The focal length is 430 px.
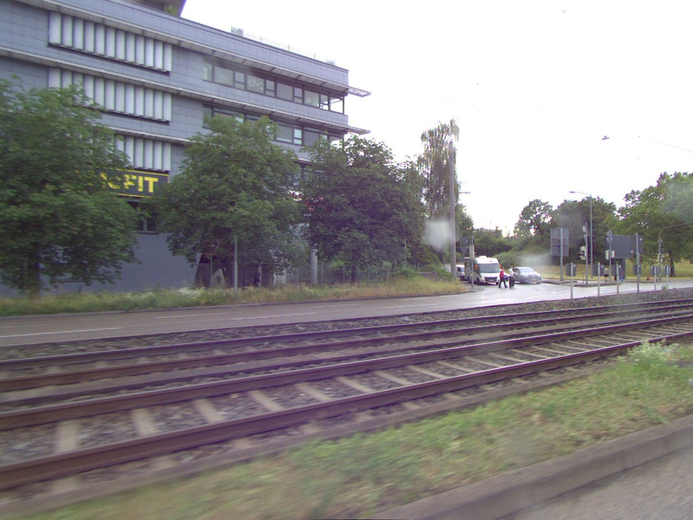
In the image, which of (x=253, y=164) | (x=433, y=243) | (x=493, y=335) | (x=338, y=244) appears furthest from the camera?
(x=433, y=243)

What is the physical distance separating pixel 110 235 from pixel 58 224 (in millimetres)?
1884

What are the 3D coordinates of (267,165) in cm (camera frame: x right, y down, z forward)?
(-438, -511, 2412)

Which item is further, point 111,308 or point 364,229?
point 364,229

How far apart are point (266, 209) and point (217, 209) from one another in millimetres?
2418

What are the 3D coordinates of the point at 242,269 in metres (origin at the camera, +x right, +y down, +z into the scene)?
(-8.47, 0.78, 35.35)

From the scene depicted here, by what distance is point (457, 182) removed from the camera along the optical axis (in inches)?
1832

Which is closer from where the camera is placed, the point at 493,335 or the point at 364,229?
the point at 493,335

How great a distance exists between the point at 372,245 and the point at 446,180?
22005mm

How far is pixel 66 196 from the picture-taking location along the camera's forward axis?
56.4ft

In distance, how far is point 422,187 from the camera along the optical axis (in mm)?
46865

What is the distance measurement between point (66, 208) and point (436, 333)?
608 inches

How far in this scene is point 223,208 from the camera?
22.1 meters

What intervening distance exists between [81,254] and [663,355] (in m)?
20.3

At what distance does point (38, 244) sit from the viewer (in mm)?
17783

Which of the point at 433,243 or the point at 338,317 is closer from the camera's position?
the point at 338,317

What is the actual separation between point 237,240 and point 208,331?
507 inches

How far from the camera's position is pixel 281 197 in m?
22.8

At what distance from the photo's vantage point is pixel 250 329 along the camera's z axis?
377 inches

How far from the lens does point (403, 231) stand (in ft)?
87.3

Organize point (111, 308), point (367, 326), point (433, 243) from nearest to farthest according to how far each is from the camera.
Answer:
point (367, 326)
point (111, 308)
point (433, 243)

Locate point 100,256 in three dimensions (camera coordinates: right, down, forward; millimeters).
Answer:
(-10882, -139, 19337)

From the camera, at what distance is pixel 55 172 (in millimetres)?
17423
